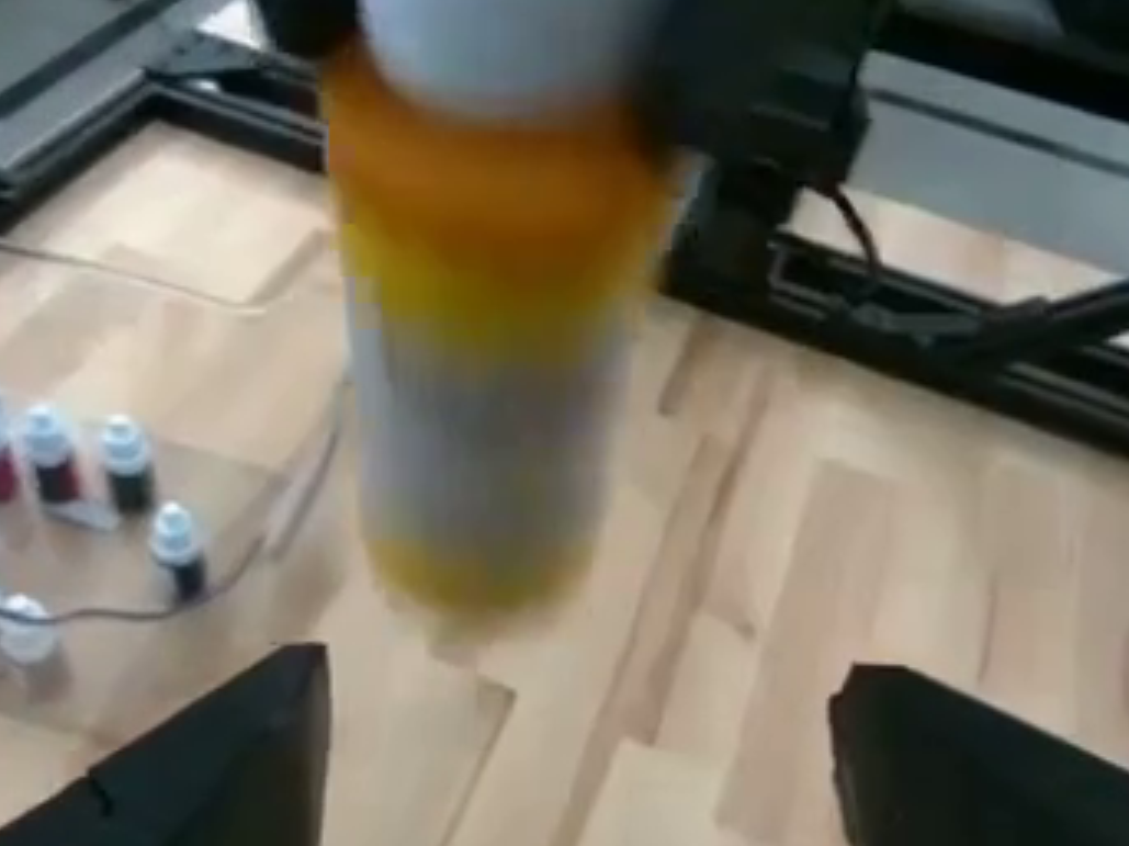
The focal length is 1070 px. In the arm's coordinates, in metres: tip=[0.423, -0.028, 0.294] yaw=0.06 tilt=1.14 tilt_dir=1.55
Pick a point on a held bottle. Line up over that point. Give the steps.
Held bottle: pixel (488, 340)
Going straight down, the gripper lands: below the picture
Gap right in the picture ≈ -0.016 m
Gap up in the picture ≈ 0.016 m
Picture right, in the arm's axes = (cos(yaw), sin(yaw)) = (cos(0.06), sin(0.06)) = (0.998, 0.060)
Picture up, in the arm's axes = (-sin(yaw), cos(yaw)) = (-0.060, 0.998)
Move = gap right × picture right + gap up × picture up = -0.016 × (0.998, 0.060) + 0.016 × (-0.060, 0.998) = (-0.017, 0.015) m
Target = tip + move = (0.423, -0.028) + (-0.017, 0.015) = (0.406, -0.013) m
Length of the move = √((-0.017)² + 0.015²) = 0.023 m
Already lined up (within 0.02 m)? 0.023 ≥ 0.02, so no
